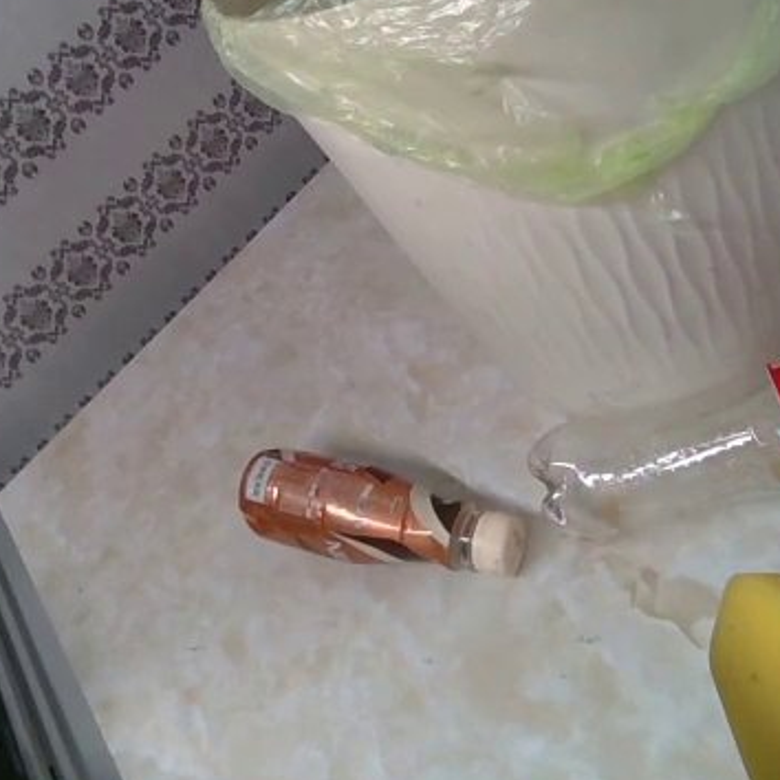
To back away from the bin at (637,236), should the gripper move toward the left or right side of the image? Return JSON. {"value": "left"}
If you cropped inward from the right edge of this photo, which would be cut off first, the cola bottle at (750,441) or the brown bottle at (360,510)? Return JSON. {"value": "the cola bottle"}
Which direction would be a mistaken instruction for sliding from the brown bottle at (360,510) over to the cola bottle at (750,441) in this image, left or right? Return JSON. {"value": "left"}
